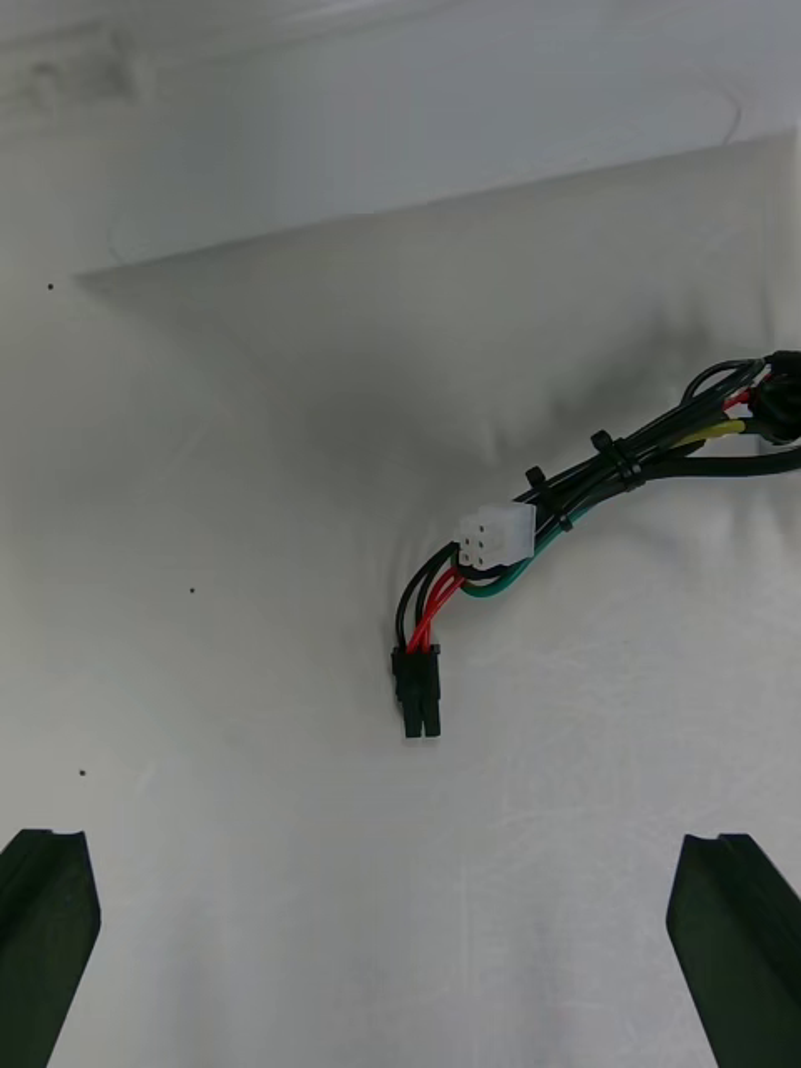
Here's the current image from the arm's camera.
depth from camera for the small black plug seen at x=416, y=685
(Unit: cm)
Around 19.1 cm.
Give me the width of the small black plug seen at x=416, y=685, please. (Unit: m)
Around 0.013 m.
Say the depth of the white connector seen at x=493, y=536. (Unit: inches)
Around 6.4 in.
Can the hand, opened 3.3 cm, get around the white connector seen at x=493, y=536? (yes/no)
Yes.
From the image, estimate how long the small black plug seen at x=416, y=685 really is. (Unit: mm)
Around 25 mm.
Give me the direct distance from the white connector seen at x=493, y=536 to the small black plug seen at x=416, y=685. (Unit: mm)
Around 55 mm.
